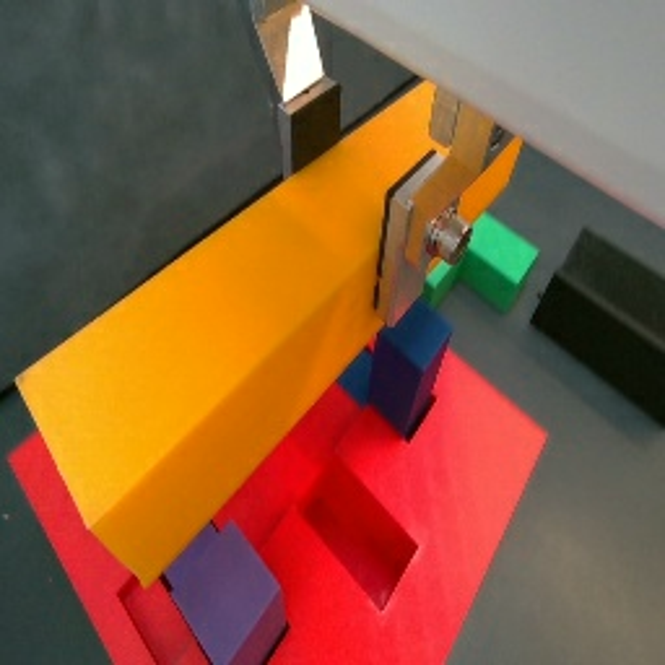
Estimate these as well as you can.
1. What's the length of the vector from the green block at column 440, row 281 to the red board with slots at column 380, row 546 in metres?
Estimated: 0.177 m.
